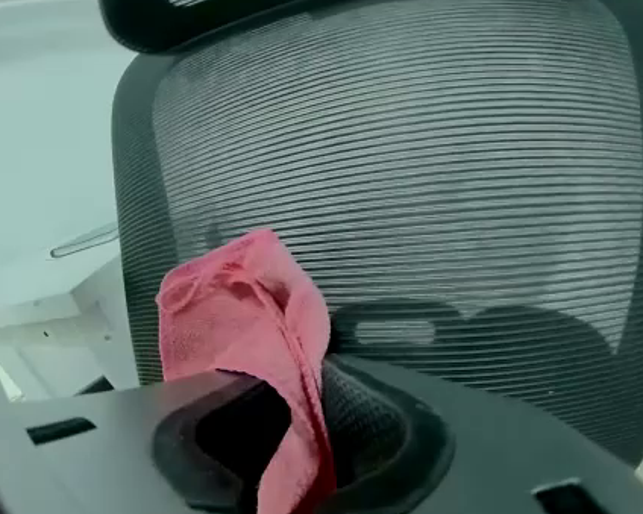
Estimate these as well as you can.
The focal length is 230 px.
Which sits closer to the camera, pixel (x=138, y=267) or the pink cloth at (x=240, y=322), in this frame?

pink cloth at (x=240, y=322)

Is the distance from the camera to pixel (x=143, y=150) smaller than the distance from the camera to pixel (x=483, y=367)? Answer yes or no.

no

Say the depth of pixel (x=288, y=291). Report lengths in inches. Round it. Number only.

4

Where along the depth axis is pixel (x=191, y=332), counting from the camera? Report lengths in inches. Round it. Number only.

4

